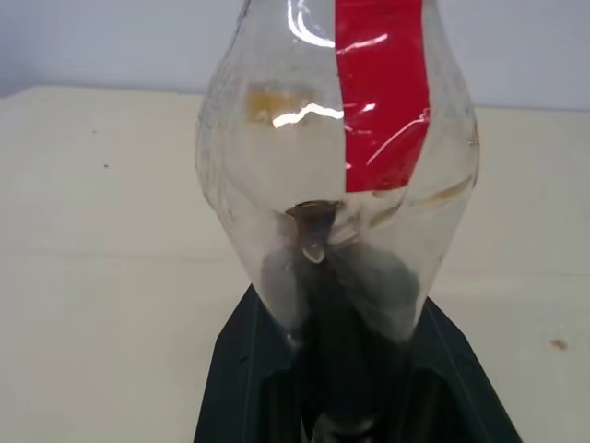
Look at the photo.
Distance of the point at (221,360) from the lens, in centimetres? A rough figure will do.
6 centimetres
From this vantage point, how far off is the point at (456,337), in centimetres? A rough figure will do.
7 centimetres
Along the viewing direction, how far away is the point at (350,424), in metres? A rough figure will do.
0.07 metres
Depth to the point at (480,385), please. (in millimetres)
62 millimetres
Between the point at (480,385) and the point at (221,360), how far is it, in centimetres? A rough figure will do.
5 centimetres
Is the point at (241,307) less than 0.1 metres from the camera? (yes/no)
Yes
